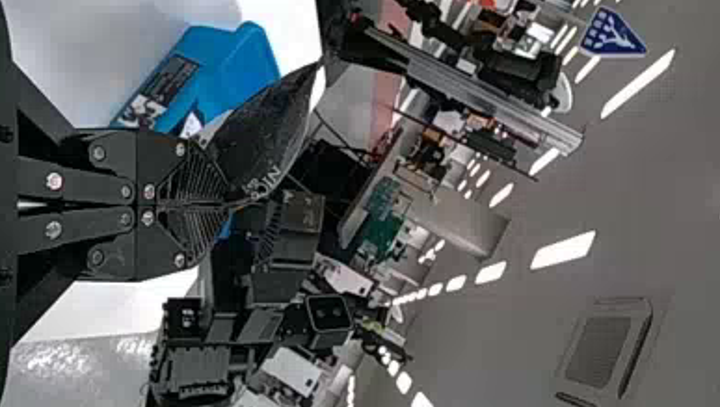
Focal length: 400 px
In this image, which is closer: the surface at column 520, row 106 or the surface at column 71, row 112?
surface at column 71, row 112
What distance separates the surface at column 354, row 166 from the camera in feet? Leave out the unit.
9.6
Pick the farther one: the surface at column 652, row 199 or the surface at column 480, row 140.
surface at column 480, row 140
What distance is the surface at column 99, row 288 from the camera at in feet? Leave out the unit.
1.6
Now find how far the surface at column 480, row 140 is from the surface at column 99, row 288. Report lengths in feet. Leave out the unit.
19.3
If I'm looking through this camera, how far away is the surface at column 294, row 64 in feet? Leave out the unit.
2.2
